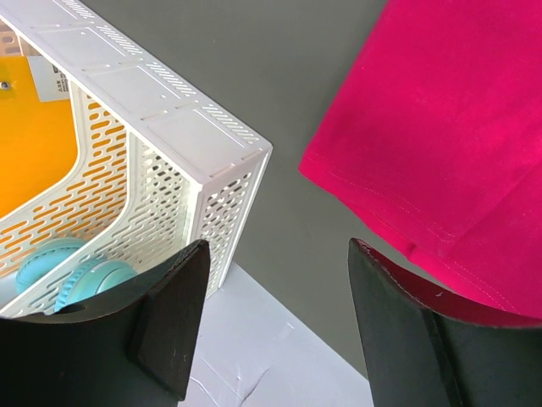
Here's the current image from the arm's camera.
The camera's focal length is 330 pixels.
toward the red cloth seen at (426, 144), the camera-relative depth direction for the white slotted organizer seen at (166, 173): closer
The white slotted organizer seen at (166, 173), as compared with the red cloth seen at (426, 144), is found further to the left in the image.
